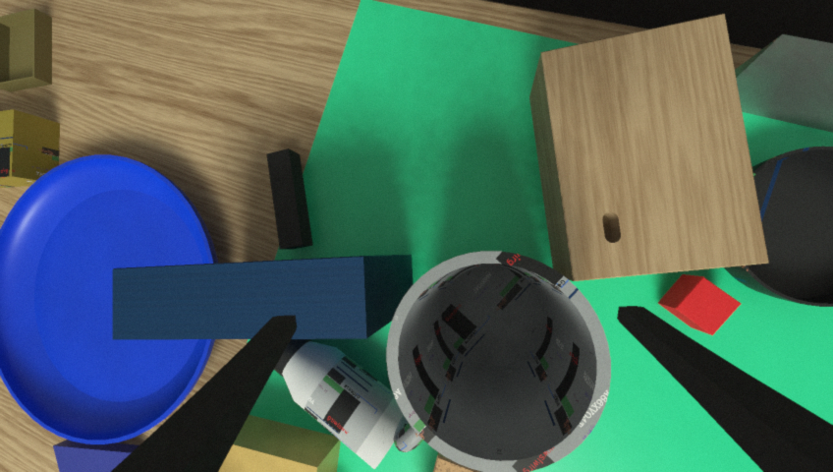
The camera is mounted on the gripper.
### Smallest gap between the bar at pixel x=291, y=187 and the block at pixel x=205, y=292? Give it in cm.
0.8

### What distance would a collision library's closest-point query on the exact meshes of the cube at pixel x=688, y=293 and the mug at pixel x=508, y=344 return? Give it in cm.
6.3

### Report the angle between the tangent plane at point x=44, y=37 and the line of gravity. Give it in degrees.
0

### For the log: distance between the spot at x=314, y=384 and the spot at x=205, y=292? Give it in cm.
9.3

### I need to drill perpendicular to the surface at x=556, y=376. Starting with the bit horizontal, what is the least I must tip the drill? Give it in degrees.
2

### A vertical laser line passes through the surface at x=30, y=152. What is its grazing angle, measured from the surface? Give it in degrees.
0

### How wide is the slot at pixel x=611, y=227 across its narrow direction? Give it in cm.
0.8

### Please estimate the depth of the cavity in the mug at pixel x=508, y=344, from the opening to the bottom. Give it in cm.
10.7

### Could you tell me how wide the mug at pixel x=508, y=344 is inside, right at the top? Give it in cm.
7.8

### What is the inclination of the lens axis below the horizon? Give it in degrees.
78

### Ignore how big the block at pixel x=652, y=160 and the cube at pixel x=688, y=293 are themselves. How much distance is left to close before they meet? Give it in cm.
0.8

